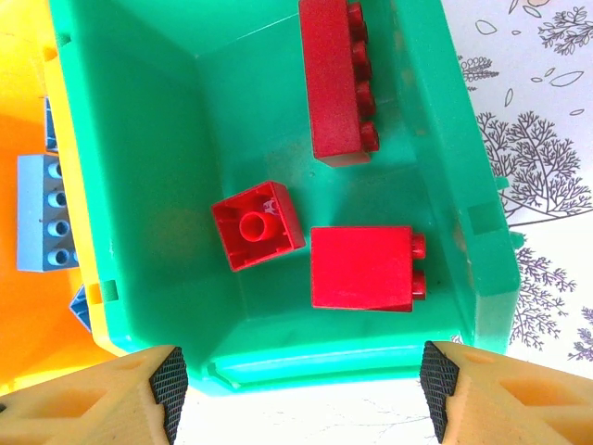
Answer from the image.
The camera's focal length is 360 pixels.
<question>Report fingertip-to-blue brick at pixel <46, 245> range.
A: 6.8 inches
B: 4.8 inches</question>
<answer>A</answer>
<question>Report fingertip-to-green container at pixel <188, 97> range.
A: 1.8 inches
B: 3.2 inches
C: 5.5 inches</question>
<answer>C</answer>
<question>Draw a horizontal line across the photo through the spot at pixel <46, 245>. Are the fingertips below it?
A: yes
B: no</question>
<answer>A</answer>
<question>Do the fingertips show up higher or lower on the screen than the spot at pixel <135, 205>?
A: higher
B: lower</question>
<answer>B</answer>
